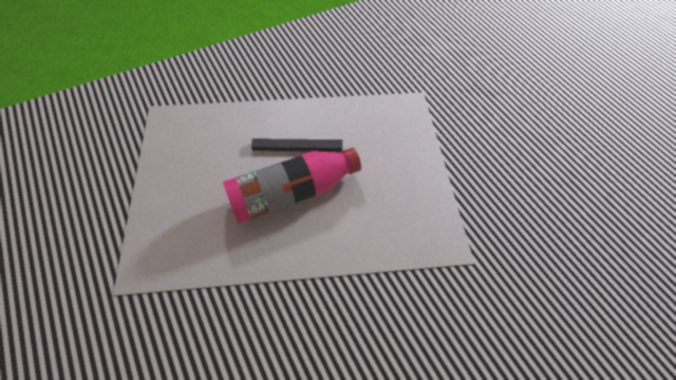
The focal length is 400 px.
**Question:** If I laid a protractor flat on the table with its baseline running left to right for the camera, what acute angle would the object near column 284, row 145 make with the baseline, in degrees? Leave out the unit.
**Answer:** 1

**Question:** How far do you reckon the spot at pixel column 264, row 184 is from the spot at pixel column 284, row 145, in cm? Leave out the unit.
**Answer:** 9

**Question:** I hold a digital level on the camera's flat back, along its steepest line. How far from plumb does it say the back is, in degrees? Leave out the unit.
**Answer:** 58

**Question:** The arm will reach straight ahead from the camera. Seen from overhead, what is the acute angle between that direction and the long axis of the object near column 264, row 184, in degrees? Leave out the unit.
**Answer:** 63

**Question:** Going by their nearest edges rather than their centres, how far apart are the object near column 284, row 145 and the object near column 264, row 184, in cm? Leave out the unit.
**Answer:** 2

